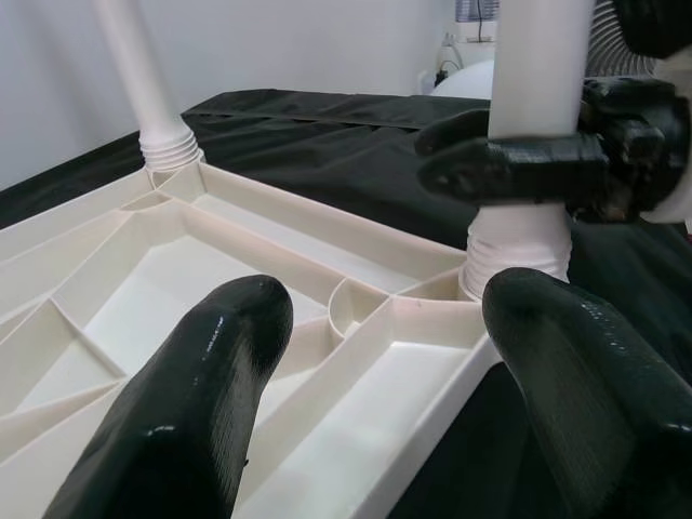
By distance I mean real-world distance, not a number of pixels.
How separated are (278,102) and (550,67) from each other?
1.737 feet

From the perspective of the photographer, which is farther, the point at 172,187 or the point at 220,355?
the point at 172,187

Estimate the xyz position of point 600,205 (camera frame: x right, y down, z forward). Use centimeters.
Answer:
(10.9, -2.0, 19.2)

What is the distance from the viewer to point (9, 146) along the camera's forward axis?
0.46m

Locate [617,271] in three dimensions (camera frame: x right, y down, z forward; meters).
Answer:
(0.154, 0.012, 0.254)

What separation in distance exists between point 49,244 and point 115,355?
0.392 ft

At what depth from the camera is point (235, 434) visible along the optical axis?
0.07m

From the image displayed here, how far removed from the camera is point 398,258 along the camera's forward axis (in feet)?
0.87

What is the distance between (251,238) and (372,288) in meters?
0.10

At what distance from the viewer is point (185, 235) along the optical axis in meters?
0.34

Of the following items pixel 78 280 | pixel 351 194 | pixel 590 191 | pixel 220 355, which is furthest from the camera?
pixel 351 194

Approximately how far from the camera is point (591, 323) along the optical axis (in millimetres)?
68

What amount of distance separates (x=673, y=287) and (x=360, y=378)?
0.598 feet

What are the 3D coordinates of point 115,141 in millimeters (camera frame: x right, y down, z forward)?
(-295, -137, 547)

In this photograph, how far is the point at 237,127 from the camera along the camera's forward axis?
572 millimetres

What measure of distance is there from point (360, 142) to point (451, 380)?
336mm

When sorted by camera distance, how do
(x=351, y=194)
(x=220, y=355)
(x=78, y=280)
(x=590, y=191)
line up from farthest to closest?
(x=351, y=194), (x=78, y=280), (x=590, y=191), (x=220, y=355)

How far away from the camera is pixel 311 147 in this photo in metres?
0.47

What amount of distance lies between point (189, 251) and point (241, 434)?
0.27 m

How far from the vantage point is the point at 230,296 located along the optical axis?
82mm

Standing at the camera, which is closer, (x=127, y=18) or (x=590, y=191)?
(x=590, y=191)

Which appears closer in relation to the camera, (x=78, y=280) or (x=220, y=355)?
(x=220, y=355)

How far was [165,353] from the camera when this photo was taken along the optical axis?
0.07 m
